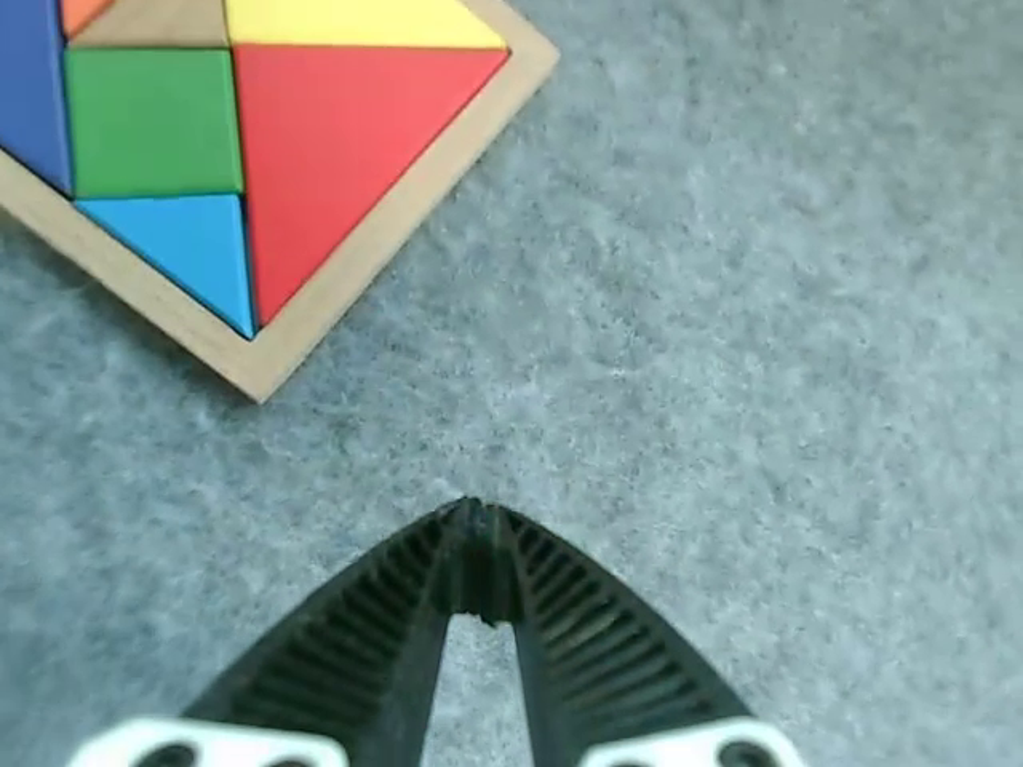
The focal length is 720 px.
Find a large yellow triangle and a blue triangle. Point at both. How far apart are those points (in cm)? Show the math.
Large yellow triangle: pixel (307, 27), depth ≈ 17.5 cm
Blue triangle: pixel (189, 238), depth ≈ 16.2 cm
Difference in the image plane ≈ 5.8 cm
Depth difference = 17.5 − 16.2 = 1.3 cm
Straight-line distance = √(difference in the image plane² + depth difference²) = √(5.8² + 1.3²) = 5.9 cm
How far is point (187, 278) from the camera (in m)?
0.16
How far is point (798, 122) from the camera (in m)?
0.22
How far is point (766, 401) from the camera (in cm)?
20.3
